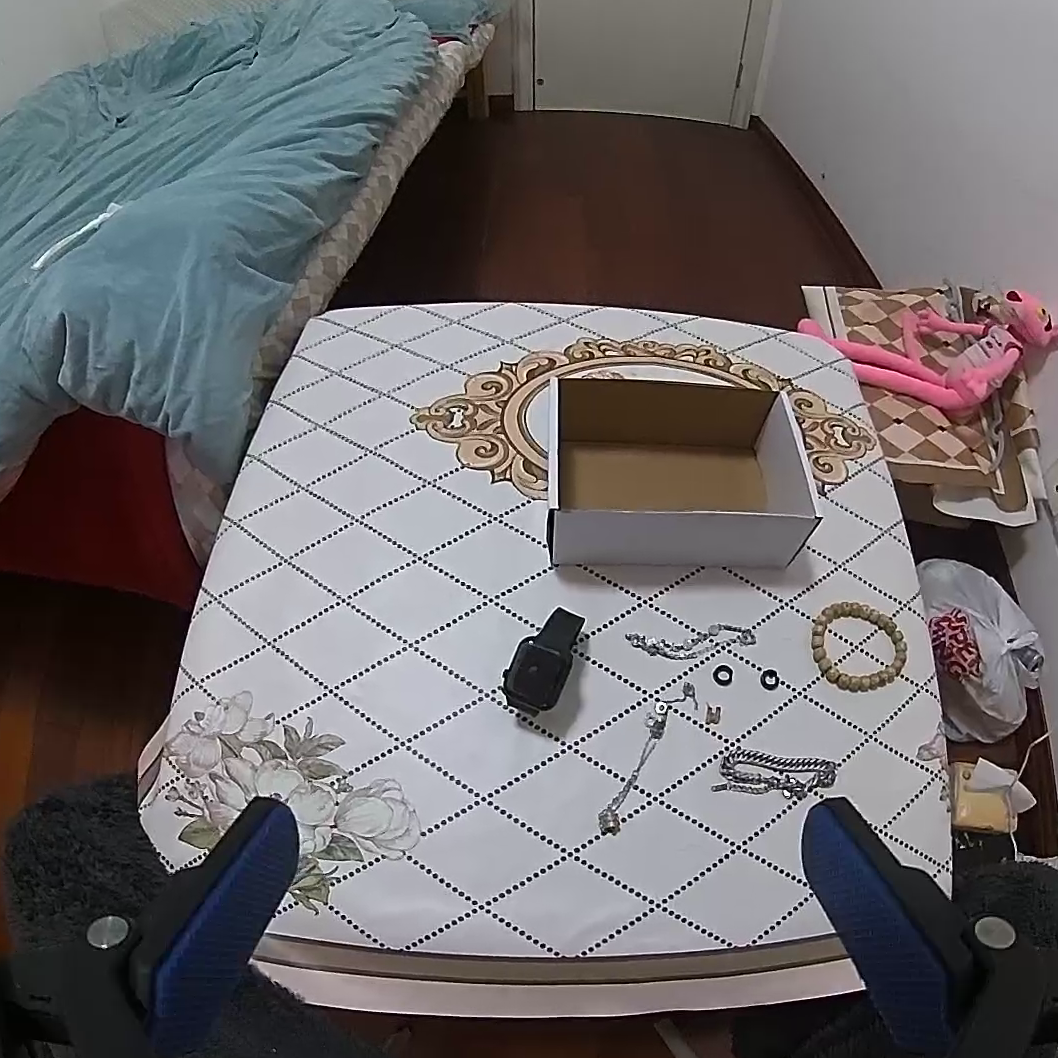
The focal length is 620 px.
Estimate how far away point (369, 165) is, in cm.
69.7
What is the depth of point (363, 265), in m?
1.299
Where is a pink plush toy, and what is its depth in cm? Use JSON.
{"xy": [1021, 324], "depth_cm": 67.6}
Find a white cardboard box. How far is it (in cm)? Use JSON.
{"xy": [660, 473], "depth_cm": 47.6}
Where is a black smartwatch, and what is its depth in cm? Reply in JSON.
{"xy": [538, 671], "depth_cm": 36.1}
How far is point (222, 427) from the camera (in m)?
0.467
